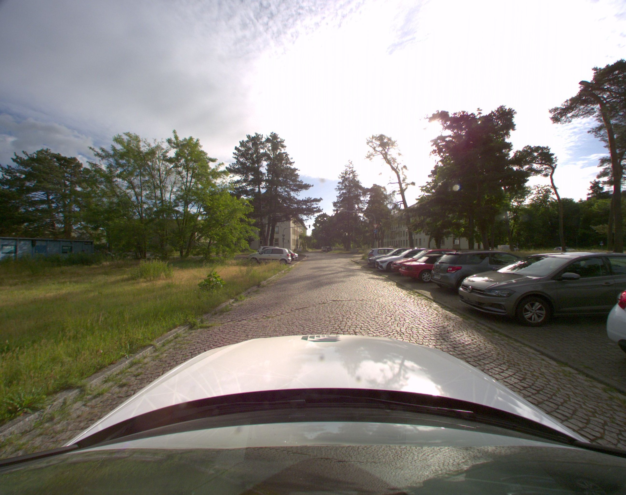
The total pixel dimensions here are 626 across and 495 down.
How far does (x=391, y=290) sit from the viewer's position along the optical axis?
873cm

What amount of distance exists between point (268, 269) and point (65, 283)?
8.45 m

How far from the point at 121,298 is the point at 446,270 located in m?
9.96

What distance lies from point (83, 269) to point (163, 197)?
23.1ft

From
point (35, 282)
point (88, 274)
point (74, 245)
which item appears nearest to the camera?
point (35, 282)

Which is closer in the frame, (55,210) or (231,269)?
(231,269)

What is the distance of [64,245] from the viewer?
15.9m

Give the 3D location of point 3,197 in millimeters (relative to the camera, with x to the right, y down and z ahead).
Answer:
(-47456, -7271, 35417)

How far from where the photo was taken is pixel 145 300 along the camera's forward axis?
5.86 m

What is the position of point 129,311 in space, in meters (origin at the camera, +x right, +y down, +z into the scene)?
(-4.10, 1.40, 5.11)

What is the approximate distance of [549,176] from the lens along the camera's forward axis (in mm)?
39438

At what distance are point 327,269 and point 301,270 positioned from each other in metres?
1.83

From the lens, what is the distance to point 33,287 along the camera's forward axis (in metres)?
8.52

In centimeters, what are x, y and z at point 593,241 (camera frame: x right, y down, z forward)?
(9216, -167, 7819)

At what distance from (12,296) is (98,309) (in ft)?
16.3

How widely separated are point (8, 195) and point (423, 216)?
57.9m

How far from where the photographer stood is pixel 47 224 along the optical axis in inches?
1494

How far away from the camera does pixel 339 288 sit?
8.80m

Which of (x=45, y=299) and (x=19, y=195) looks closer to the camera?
(x=45, y=299)

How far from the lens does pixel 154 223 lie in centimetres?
1901

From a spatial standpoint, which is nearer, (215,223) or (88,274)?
(88,274)

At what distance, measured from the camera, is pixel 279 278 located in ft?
40.4

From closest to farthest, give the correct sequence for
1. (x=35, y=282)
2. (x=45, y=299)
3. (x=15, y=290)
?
(x=45, y=299), (x=15, y=290), (x=35, y=282)
